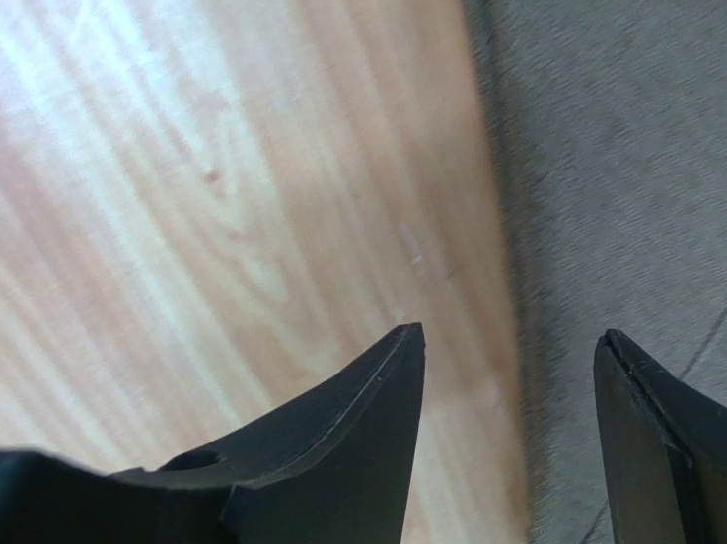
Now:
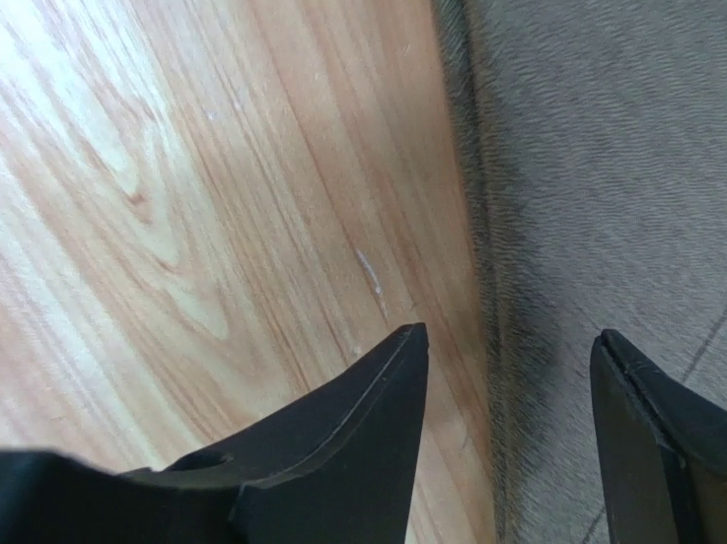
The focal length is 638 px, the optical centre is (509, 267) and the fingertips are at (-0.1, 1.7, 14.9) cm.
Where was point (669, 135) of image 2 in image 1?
[680, 118]
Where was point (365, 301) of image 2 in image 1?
[405, 268]
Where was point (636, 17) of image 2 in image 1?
[645, 9]
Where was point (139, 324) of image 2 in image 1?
[214, 285]
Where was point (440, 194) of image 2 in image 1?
[471, 172]
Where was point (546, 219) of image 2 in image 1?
[564, 190]
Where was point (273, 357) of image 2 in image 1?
[326, 316]
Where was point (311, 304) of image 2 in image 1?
[358, 270]
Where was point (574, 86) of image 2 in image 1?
[588, 72]
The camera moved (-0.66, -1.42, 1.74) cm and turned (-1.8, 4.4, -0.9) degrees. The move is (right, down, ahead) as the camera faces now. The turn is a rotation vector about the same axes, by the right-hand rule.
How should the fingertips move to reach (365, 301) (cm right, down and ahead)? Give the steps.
In image 1: (405, 268)
Lens distortion: small
Without the rotation = (405, 268) rotated by (1.8, -4.4, 0.9) degrees = (354, 246)
Shift in y = 246 - 301 = -55 px
Pixels from centre = 246 - 267 = -21 px
Depth = (focal length · move down - pixels from centre · move ahead) / shift = (638 · (-1.42) - (-21) · 1.74) / (-55) = (-905.96 - (-36.54)) / (-55) = -869.42 / (-55) = 15.8 cm
Right of the camera = (x - centre x) · depth / focal length = (365 - 509) · 15.8 / 638 = -3.6 cm
Down from the camera = (y - centre y) · depth / focal length = (301 - 267) · 15.8 / 638 = 0.8 cm
Offset = (right, down, depth) - fingertips = (-3.6, 0.8, 15.8) - (-0.1, 1.7, 14.9) = (-3.5, -0.9, 0.9) cm
Would closing now pinch that exact spot? maybe
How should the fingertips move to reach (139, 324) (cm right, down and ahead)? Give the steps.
In image 1: (214, 285)
Lens distortion: small
Without the rotation = (214, 285) rotated by (1.8, -4.4, 0.9) degrees = (152, 260)
Shift in y = 260 - 324 = -64 px
Pixels from centre = 260 - 267 = -7 px
Depth = (focal length · move down - pixels from centre · move ahead) / shift = (638 · (-1.42) - (-7) · 1.74) / (-64) = (-905.96 - (-12.18)) / (-64) = -893.78 / (-64) = 14.0 cm
Right of the camera = (x - centre x) · depth / focal length = (139 - 509) · 14.0 / 638 = -8.1 cm
Down from the camera = (y - centre y) · depth / focal length = (324 - 267) · 14.0 / 638 = 1.3 cm
Offset = (right, down, depth) - fingertips = (-8.1, 1.3, 14.0) - (-0.1, 1.7, 14.9) = (-8.0, -0.4, -0.9) cm
Would closing now pinch that exact spot? no
